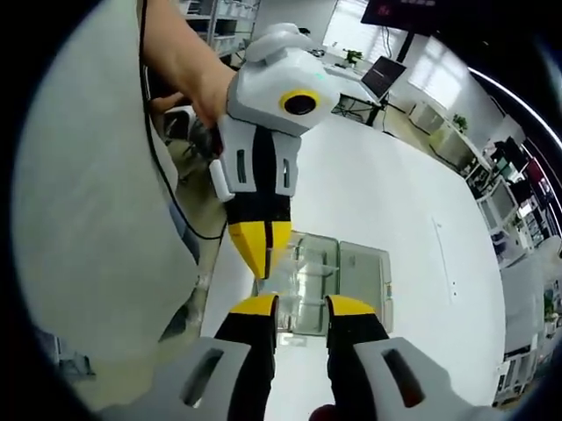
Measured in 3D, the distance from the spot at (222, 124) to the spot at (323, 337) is 309 millimeters.
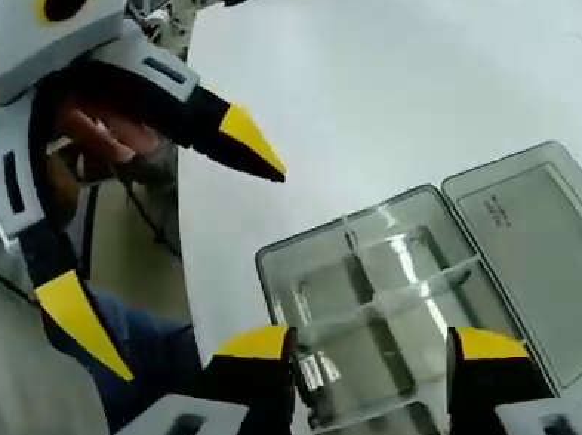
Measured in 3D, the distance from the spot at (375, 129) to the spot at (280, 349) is 222 millimeters.
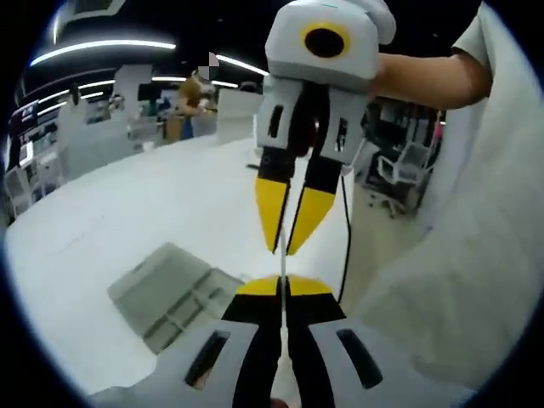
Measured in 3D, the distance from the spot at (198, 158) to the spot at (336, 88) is 839 millimeters.
